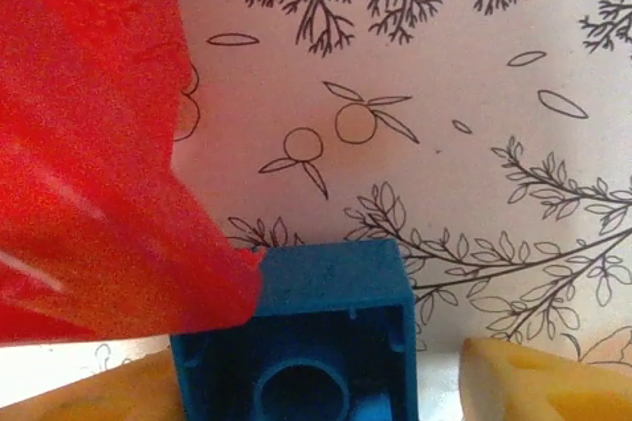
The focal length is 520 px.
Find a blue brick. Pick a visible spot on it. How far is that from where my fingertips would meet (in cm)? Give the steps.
Where the fingertips would meet: at (341, 364), depth ~ 9.3 cm
Blue brick: at (331, 287), depth ~ 7.0 cm
Forward = object depth - fingertip depth = 7.0 - 9.3 = -2.3 cm
Right of the fingertips ~ -0.2 cm
Down from the fingertips ~ -1.9 cm
Straight-line distance = sqrt(forward**2 + right**2 + down**2) = sqrt((-2.3)**2 + (-0.2)**2 + (-1.9)**2) = 3.0 cm
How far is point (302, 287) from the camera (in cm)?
7.0
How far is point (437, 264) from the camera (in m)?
0.089
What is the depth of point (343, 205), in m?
0.087
